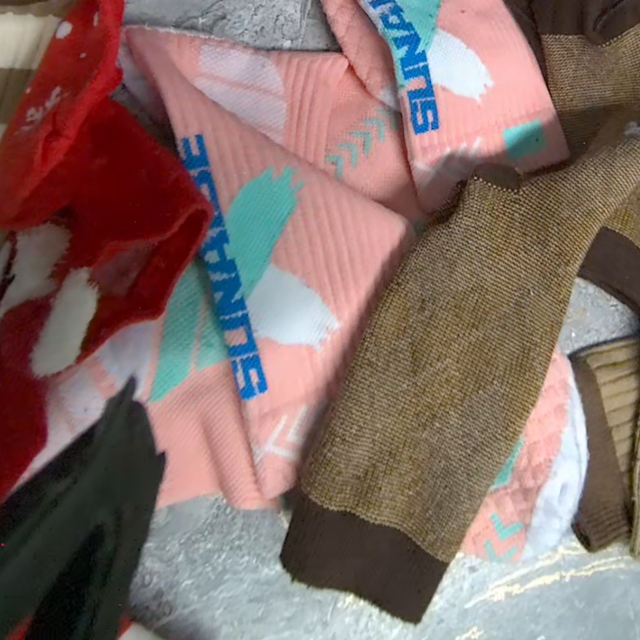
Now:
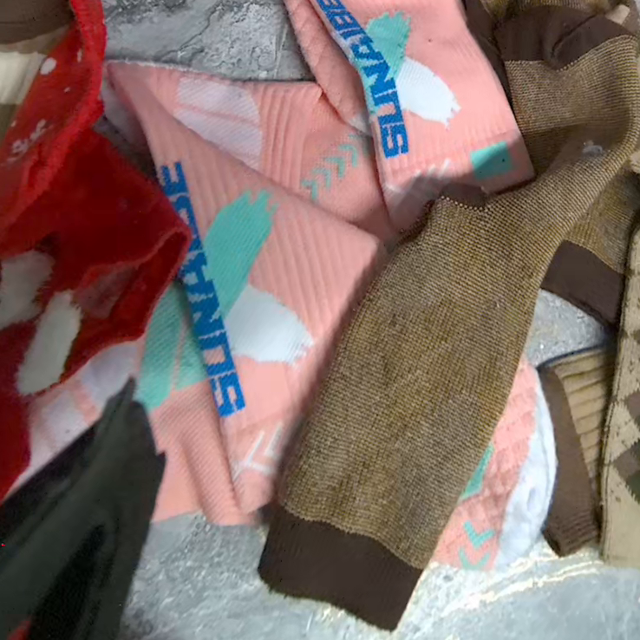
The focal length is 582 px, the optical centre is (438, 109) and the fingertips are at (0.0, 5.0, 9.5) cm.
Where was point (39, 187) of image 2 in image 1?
[54, 158]
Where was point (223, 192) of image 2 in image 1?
[246, 166]
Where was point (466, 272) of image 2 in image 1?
[498, 257]
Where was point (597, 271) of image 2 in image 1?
[633, 258]
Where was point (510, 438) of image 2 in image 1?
[542, 430]
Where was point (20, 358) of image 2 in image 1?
[35, 337]
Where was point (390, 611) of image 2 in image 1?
[415, 604]
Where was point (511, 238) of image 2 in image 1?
[547, 223]
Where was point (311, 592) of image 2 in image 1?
[334, 582]
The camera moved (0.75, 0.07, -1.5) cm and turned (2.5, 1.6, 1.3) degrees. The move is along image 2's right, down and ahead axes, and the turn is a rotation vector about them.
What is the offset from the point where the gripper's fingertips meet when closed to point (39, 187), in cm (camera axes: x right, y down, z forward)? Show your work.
Same point in image 1: (54, 158)
Lens distortion: small
With the camera's turn undone = (54, 158) rotated by (-2.5, -1.6, -1.3) degrees = (30, 194)
Shift in x = 30 − 39 = -9 px, too small to triangulate
Depth ≈ 17.5 cm
Right of the camera = (x − centre x) × depth ÷ focal length = (39 − 438) × 17.5 ÷ 582 = -12.0 cm
Down from the camera = (y − centre y) × depth ÷ focal length = (187 − 109) × 17.5 ÷ 582 = 2.3 cm
From the fingertips = (right, down, depth) − fingertips = (-12.0, 2.3, 17.5) − (0.0, 5.0, 9.5) = (-12.0, -2.7, 8.0) cm
Is that point where the fingertips would close? no
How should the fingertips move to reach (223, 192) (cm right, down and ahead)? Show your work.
Same point in image 1: (246, 166)
Lens distortion: small
With the camera's turn undone = (246, 166) rotated by (-2.5, -1.6, -1.3) degrees = (228, 197)
Shift in x = 228 − 223 = 5 px, too small to triangulate
Depth ≈ 22.7 cm
Right of the camera ≈ -8.4 cm
Down from the camera ≈ 3.0 cm
From the fingertips = (right, down, depth) − fingertips = (-8.4, 3.0, 22.7) − (0.0, 5.0, 9.5) = (-8.4, -2.0, 13.2) cm
Is that point where the fingertips would close? no
